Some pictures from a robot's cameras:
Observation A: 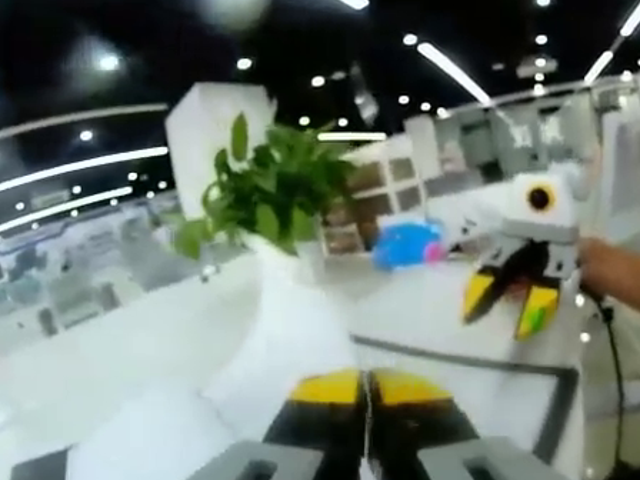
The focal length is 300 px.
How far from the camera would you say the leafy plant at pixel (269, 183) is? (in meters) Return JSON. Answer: {"value_m": 0.48}
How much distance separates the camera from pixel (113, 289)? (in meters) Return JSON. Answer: {"value_m": 2.20}
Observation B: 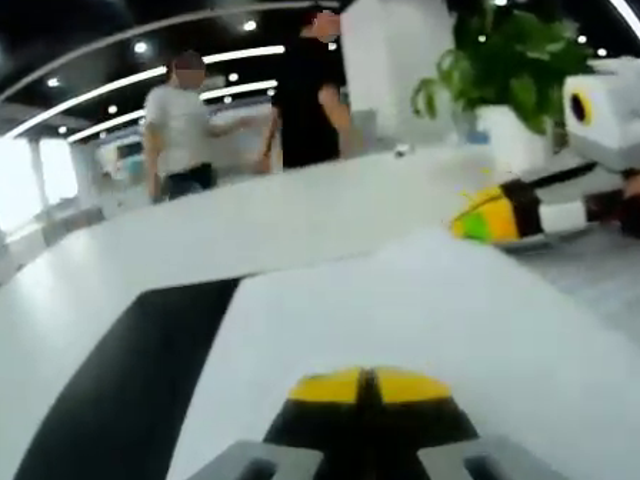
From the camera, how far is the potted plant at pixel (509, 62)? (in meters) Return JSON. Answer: {"value_m": 0.37}
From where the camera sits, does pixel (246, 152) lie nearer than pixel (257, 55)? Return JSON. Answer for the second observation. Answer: {"value": true}
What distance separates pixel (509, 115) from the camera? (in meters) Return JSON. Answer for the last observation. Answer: {"value_m": 0.43}
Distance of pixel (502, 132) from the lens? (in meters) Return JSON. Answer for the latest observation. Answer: {"value_m": 0.47}
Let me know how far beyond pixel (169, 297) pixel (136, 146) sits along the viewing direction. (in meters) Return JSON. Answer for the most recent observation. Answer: {"value_m": 4.39}
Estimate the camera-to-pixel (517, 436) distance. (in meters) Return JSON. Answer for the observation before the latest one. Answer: {"value_m": 0.13}
